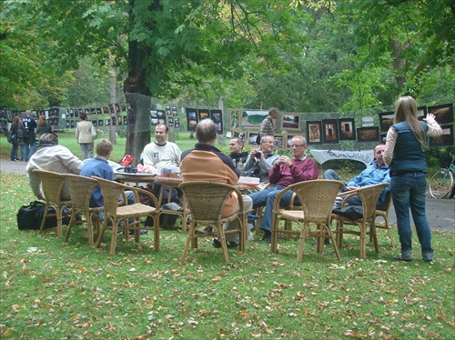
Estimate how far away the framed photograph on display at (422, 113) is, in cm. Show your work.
Edge pixels: (421, 106), (421, 120)
Real size: about 31.3 cm
Size in pixels = 120 - 106 = 14 px
Focal length: about 560 px
Distance from the camera = focal length * real size / size in pixels = 560 * 31.3 / 14 = 1252.0 cm
